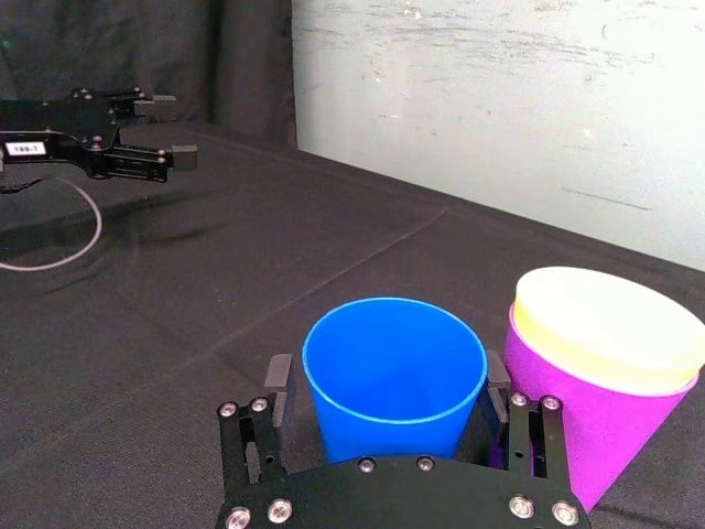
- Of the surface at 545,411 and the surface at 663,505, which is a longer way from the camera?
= surface at 663,505
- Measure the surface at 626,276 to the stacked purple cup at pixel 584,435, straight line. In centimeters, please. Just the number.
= 26.2
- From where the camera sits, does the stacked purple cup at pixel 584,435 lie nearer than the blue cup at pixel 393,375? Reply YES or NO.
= YES
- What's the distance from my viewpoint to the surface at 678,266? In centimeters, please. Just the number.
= 36.9
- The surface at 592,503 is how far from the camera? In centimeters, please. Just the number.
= 16.8
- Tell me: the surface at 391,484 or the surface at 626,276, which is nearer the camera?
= surface at 391,484
